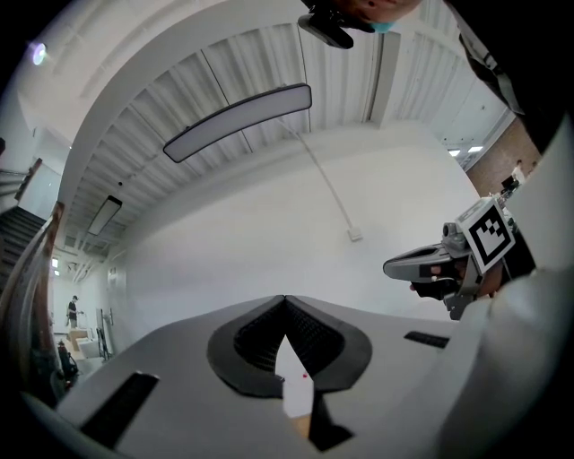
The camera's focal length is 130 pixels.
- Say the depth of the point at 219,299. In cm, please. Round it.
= 95
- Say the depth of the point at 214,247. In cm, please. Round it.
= 110
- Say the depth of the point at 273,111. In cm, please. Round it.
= 77
